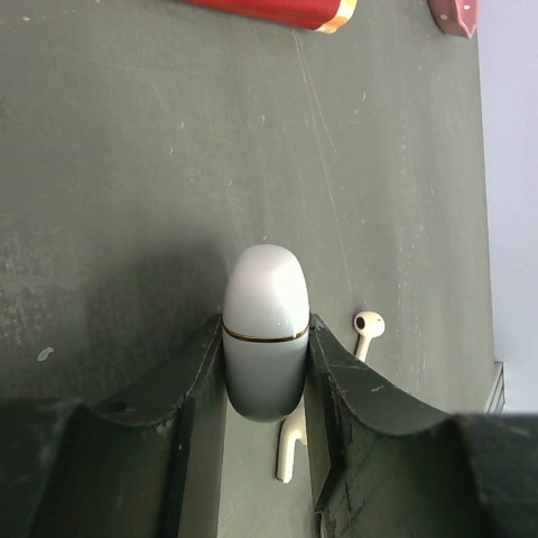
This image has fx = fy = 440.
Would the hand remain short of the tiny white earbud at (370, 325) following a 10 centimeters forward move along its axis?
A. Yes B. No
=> B
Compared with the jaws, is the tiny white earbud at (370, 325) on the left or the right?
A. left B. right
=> B
